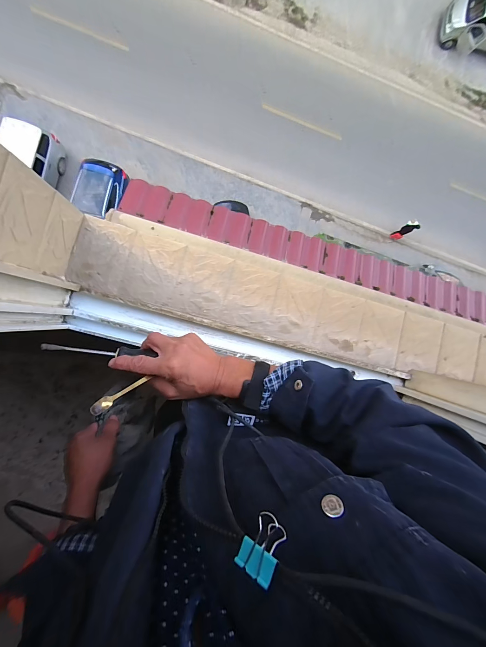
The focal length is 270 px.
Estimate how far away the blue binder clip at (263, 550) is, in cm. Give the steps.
Edge pixels: (275, 517), (250, 577)
True span ≈ 4.4 cm
Span in the image = √((275 - 250)² + (577 - 517)²) = 65 px
Depth = focal length × true span / span in the image = 270 × 4.4 / 65 = 18.3 cm
